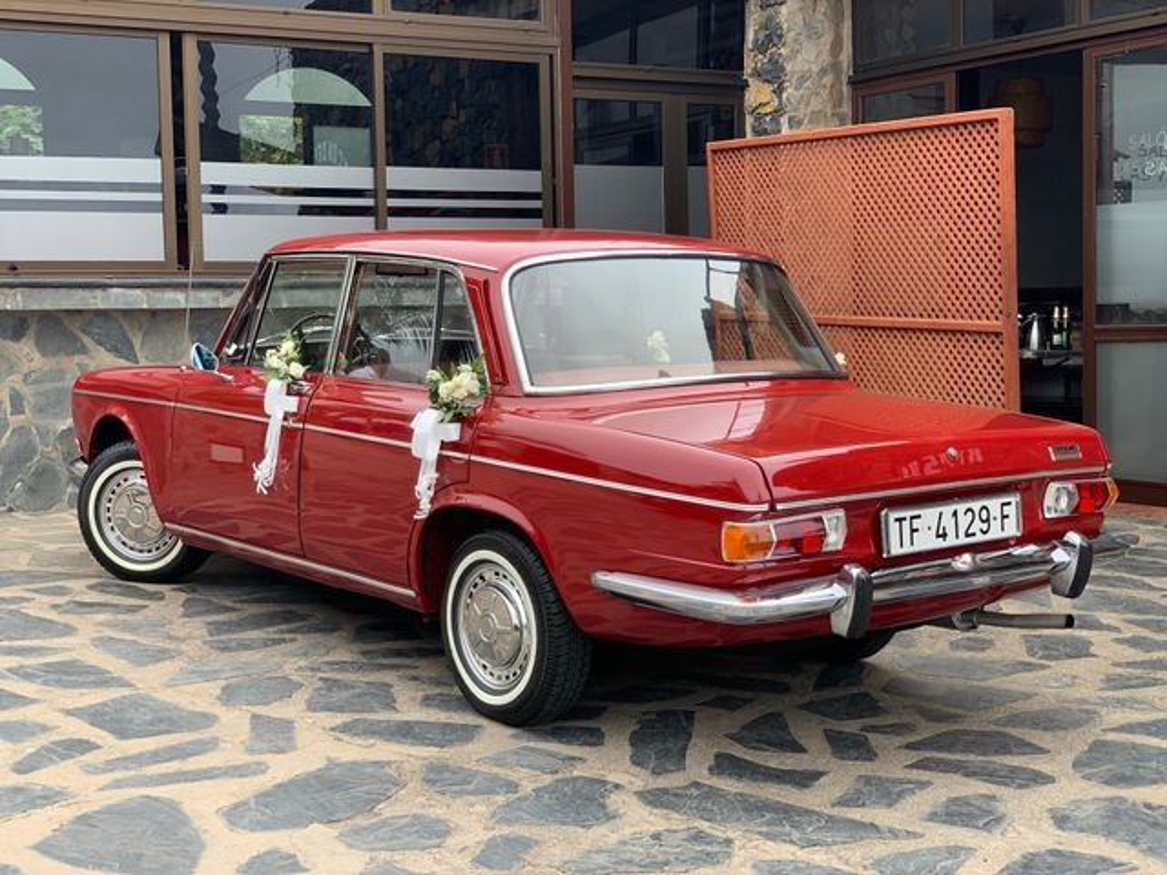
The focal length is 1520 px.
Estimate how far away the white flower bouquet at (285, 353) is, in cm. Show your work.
Edge pixels: (289, 331), (289, 382)
Actual size ≈ 19.4 cm
Size in pixels = 382 − 331 = 51 px
Distance from the camera = focal length × actual size / size in pixels = 1520 × 19.4 / 51 = 578.2 cm
